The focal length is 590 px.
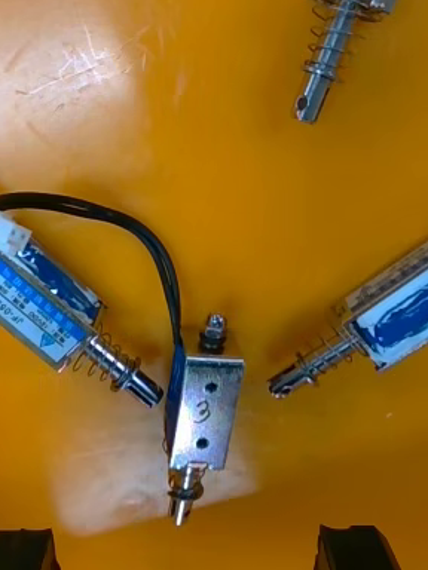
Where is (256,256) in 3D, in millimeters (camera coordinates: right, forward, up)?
(10, 135, 7)

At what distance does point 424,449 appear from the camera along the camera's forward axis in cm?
15.7

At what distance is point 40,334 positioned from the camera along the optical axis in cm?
12.1

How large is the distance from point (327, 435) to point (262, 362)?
0.093ft

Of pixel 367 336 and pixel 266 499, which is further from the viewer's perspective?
pixel 266 499

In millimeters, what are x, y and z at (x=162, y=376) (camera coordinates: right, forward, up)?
(-13, 144, -22)

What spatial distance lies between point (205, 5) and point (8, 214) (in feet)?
0.201

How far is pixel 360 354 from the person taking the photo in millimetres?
146

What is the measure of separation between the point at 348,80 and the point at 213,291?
0.180ft

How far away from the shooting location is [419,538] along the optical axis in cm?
16.7

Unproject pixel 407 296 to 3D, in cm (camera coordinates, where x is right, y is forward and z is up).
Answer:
(4.1, 12.6, -0.2)

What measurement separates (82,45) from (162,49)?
0.65 inches

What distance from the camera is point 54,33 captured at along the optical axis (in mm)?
116

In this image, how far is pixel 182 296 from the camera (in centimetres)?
13.7

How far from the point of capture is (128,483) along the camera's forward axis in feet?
0.509

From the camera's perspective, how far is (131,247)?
13.2 centimetres

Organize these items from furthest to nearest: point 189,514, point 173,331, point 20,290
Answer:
point 189,514 → point 173,331 → point 20,290

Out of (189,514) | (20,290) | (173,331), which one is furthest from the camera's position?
(189,514)

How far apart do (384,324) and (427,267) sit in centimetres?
1.5

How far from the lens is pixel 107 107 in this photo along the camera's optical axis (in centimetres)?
12.1

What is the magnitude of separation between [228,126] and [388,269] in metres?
0.049

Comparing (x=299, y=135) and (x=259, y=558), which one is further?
(x=259, y=558)

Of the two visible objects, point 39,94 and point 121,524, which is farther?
point 121,524
